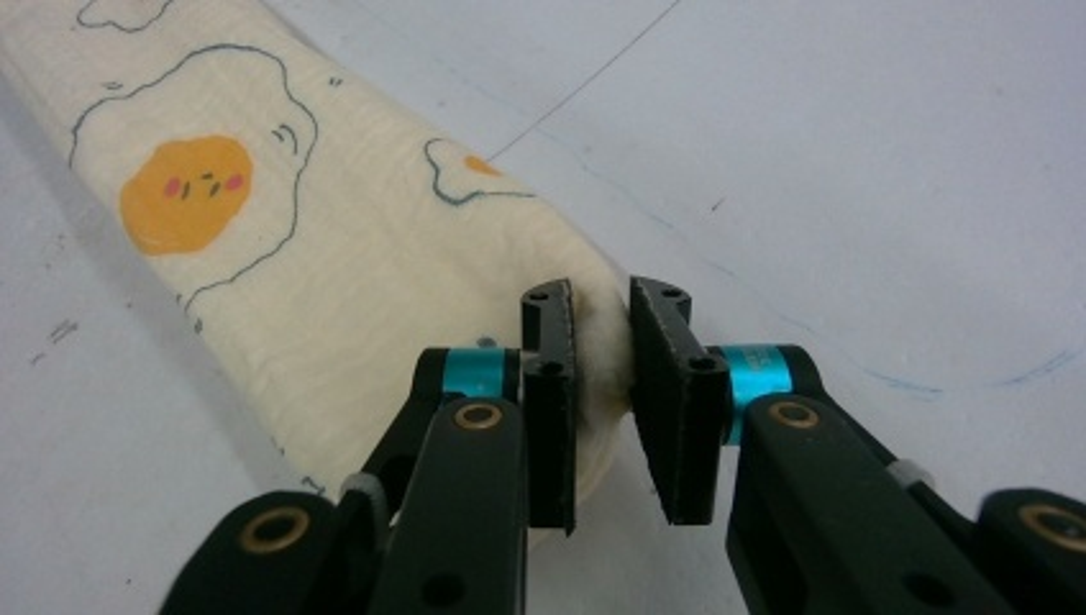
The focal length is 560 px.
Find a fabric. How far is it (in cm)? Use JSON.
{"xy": [349, 249], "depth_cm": 11.6}
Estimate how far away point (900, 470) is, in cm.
6.2
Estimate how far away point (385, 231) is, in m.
0.117
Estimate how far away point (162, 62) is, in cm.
15.7
